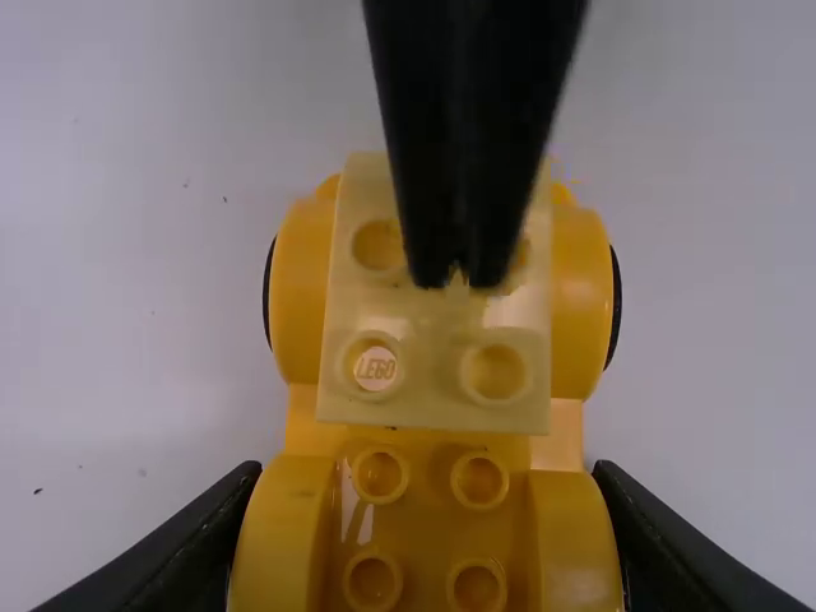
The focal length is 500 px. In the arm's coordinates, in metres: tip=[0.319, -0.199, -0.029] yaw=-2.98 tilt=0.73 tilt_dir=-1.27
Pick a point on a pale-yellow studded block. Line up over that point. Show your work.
Pale-yellow studded block: at (434, 371)
Spot straight below the gripper: (421, 491)
Offset right in the picture ≈ 0.006 m
Offset up in the picture ≈ 0.018 m
Picture right, in the arm's axes = (cos(yaw), sin(yaw)) = (cos(-2.98), sin(-2.98)) = (-0.987, -0.161)
Picture up, in the arm's axes = (-sin(yaw), cos(yaw)) = (0.161, -0.987)
Move = offset right × picture right + offset up × picture up = 0.006 × (-0.987, -0.161) + 0.018 × (0.161, -0.987) = (-0.003, -0.019) m
Goal = tip + move = (0.319, -0.199) + (-0.003, -0.019) = (0.316, -0.218) m
Length of the move = √((-0.003)² + (-0.019)²) = 0.019 m
Lined up before the move (within 0.02 m)? 0.019 < 0.02, so yes
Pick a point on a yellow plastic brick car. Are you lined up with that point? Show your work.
Yellow plastic brick car: at (302, 300)
Spot straight below the gripper: (421, 491)
Offset right in the picture ≈ -0.015 m
Offset up in the picture ≈ 0.030 m
Picture right, in the arm's axes = (cos(yaw), sin(yaw)) = (cos(-2.98), sin(-2.98)) = (-0.987, -0.161)
Picture up, in the arm's axes = (-sin(yaw), cos(yaw)) = (0.161, -0.987)
Move = offset right × picture right + offset up × picture up = -0.015 × (-0.987, -0.161) + 0.030 × (0.161, -0.987) = (0.020, -0.027) m
Goal = tip + move = (0.319, -0.199) + (0.020, -0.027) = (0.339, -0.226) m
Length of the move = √(0.020² + (-0.027)²) = 0.034 m
Lined up (within 0.02 m)? 0.034 ≥ 0.02, so no
